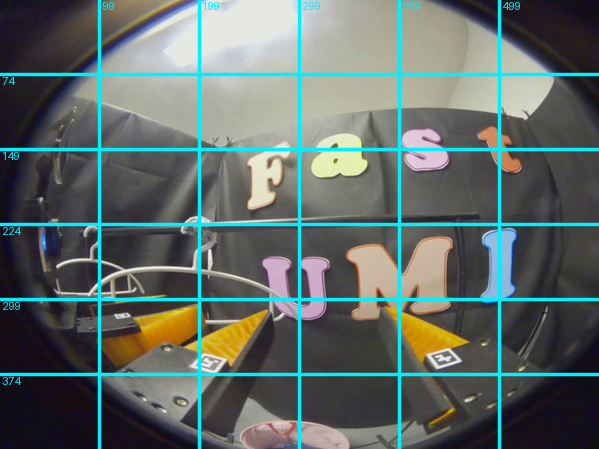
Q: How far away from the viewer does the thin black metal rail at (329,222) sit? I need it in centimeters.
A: 29.3 centimetres.
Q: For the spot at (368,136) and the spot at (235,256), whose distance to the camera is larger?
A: The spot at (235,256).
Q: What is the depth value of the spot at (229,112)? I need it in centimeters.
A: 104.4 centimetres.
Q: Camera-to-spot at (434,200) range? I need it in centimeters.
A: 57.0 centimetres.
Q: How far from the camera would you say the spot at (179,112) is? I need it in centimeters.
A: 82.0 centimetres.
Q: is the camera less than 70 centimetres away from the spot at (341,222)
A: Yes.
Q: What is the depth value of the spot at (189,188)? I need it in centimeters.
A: 89.6 centimetres.
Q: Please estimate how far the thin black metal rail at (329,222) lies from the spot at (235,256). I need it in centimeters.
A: 72.2 centimetres.
